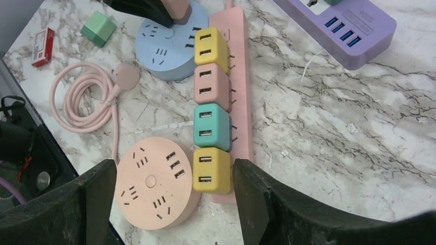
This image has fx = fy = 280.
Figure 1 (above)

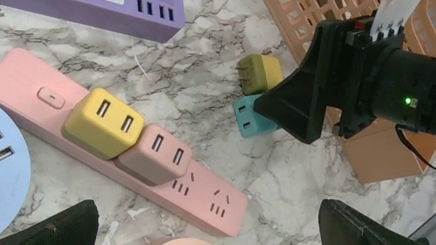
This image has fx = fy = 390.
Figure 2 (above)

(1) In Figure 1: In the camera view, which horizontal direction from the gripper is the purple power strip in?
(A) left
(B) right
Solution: (B) right
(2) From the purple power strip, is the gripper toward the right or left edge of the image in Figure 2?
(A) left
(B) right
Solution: (B) right
